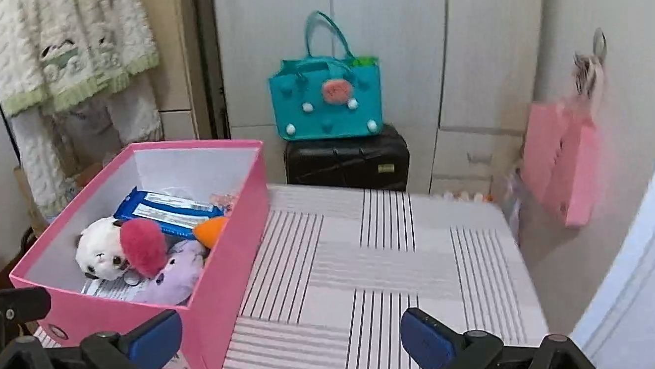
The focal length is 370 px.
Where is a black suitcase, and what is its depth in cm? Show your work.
Position in the image: (362, 161)
Opposite edges: (285, 151), (409, 158)
Size in the image = sqrt((409 - 285)**2 + (158 - 151)**2) = 124 px
Physical size ~ 35.6 cm
Distance = focal length * physical size / size in the image = 370 * 35.6 / 124 = 106.2 cm
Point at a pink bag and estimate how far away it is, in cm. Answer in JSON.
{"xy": [561, 148], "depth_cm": 78.8}
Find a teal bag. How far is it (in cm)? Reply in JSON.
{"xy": [307, 110], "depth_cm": 98.5}
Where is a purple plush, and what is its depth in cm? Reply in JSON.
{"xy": [172, 285], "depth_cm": 36.8}
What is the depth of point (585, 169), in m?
0.682
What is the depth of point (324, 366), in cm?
33.6
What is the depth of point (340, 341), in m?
0.358
